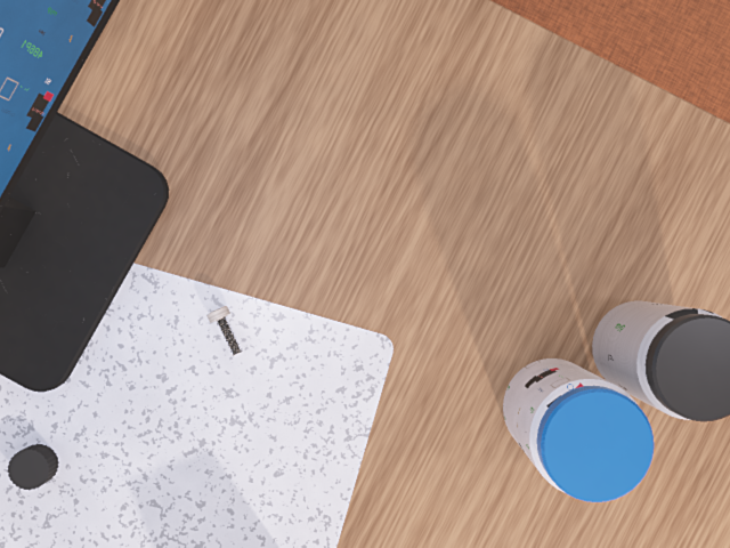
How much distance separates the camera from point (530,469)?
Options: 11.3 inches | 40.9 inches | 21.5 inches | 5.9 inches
21.5 inches
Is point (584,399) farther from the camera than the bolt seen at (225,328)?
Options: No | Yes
No
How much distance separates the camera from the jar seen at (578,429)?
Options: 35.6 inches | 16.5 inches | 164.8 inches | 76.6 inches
16.5 inches
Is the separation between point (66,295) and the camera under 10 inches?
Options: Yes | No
No
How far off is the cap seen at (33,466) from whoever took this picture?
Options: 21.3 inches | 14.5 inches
21.3 inches
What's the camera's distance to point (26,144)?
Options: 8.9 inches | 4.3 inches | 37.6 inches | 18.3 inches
18.3 inches
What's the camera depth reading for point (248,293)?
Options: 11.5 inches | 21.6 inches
21.6 inches
